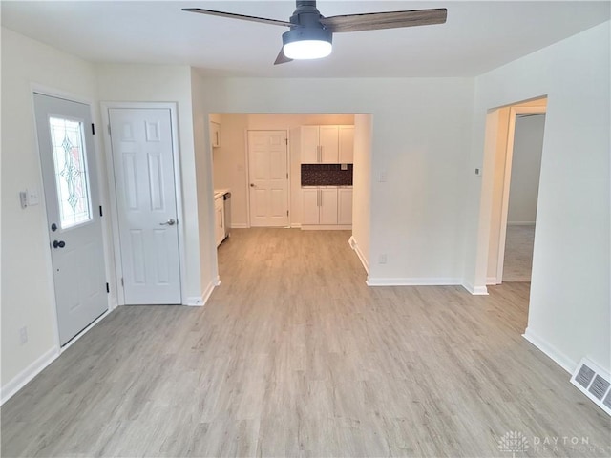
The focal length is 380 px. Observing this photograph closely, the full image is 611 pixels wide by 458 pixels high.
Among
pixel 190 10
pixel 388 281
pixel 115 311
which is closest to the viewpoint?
pixel 190 10

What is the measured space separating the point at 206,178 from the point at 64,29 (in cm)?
201

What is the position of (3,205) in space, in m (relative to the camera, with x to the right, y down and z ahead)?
(-1.94, -0.15, 2.42)

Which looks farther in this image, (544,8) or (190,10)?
(544,8)

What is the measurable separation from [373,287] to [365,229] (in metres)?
1.03

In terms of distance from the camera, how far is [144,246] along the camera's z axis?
3.90 metres

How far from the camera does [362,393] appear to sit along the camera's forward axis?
8.28 feet

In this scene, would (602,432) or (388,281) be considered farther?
(388,281)

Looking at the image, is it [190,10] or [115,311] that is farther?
[115,311]

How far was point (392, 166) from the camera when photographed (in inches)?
174

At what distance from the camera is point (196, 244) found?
3.95m

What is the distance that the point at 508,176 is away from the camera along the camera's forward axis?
14.4ft

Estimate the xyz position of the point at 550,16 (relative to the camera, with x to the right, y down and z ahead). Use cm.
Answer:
(149, -130, 230)

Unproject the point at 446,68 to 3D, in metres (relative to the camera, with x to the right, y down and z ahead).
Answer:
(1.39, -1.59, 3.72)

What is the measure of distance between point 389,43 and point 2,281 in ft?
10.4

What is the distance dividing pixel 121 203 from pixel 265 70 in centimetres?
198

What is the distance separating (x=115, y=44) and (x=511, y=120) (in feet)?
13.1

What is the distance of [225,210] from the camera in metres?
7.23

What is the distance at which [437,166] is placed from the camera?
14.5ft

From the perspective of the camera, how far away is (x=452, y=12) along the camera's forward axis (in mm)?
2227

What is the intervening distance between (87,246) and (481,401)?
11.3 feet

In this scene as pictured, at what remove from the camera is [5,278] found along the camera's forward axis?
8.05 ft

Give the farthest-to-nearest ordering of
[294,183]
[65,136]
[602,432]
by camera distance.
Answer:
1. [294,183]
2. [65,136]
3. [602,432]
